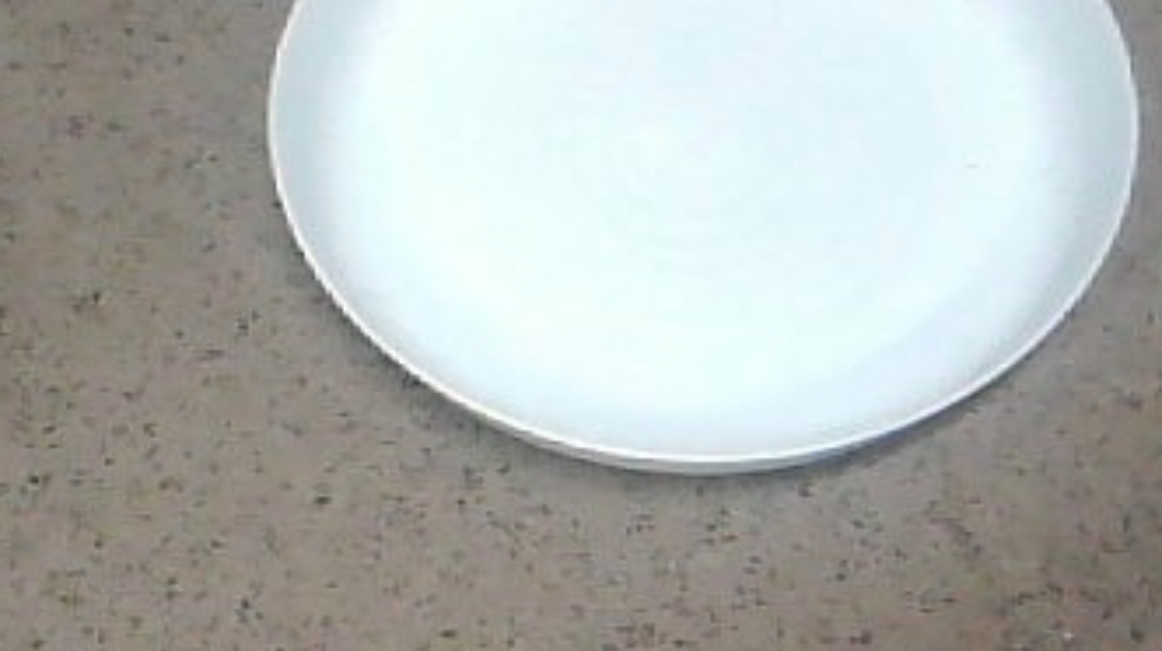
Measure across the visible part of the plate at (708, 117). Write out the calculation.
Physical size ≈ 18.3 cm
Opposite edges: (271, 129), (1135, 129)
Size in pixels = 1135 − 271 = 864 px
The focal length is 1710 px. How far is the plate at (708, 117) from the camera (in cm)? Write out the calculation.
Distance = focal length × physical size ÷ size in pixels = 1710 × 18.3 ÷ 864 = 36.2 cm
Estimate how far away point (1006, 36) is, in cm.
37.9
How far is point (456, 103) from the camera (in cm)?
38.7
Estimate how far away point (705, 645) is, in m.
0.329
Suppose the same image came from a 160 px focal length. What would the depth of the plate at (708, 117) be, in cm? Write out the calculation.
Distance = focal length × physical size ÷ size in pixels = 160 × 18.3 ÷ 864 = 3.4 cm
